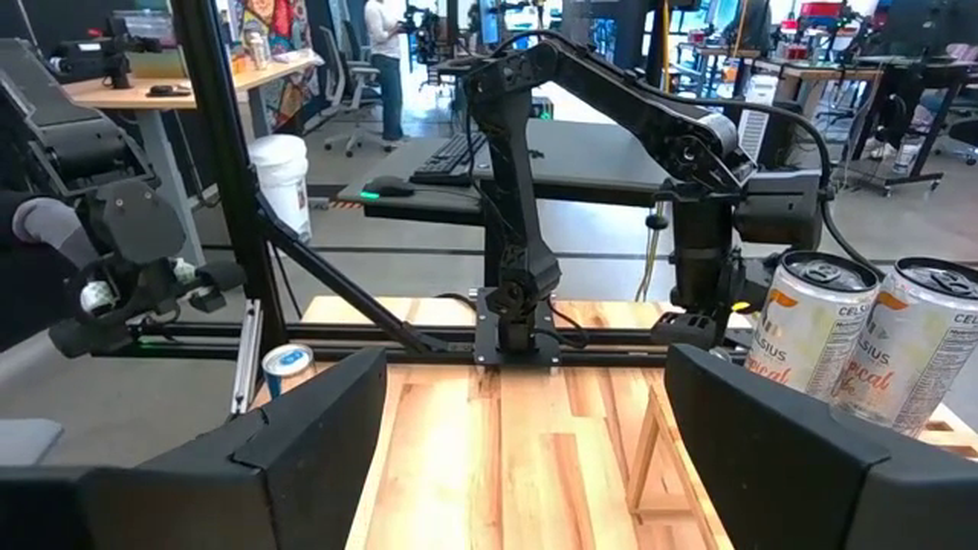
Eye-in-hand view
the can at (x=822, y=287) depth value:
0.315 m
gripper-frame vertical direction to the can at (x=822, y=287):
down
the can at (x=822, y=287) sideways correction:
0.208 m right
